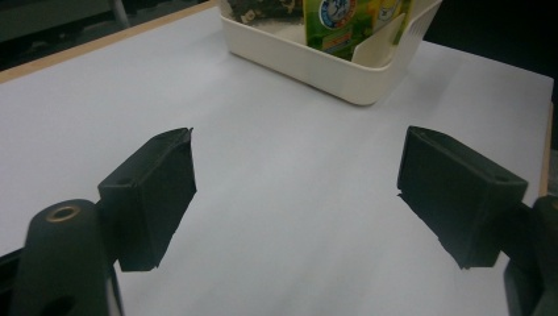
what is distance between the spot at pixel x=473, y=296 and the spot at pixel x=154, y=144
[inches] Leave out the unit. 8
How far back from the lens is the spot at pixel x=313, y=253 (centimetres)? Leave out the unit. 19
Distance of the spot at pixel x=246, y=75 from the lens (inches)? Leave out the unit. 14
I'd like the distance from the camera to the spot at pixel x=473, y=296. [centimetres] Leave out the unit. 18
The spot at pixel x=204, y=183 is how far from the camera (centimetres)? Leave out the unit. 23
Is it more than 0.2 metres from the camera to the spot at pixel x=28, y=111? yep
